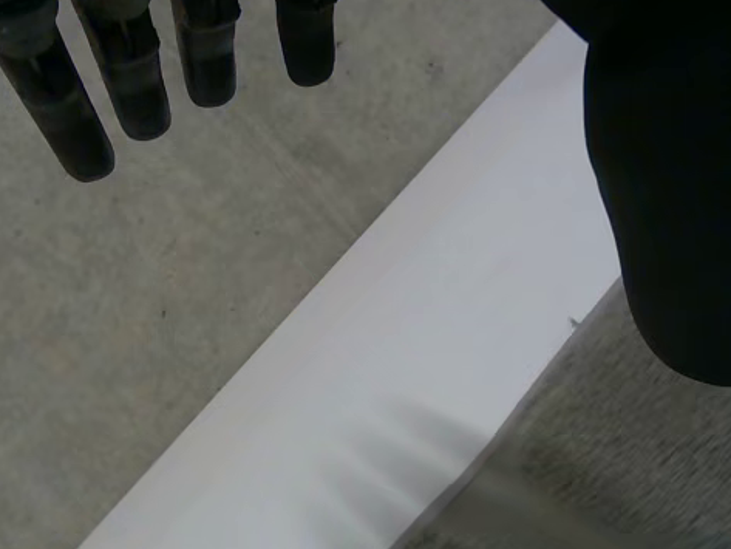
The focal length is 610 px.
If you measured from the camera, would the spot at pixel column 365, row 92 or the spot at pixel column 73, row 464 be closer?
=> The spot at pixel column 73, row 464.
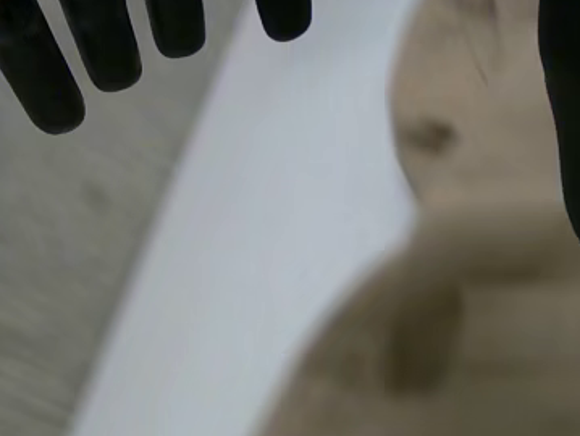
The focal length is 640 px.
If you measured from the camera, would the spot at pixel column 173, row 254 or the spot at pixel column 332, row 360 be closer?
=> The spot at pixel column 332, row 360.
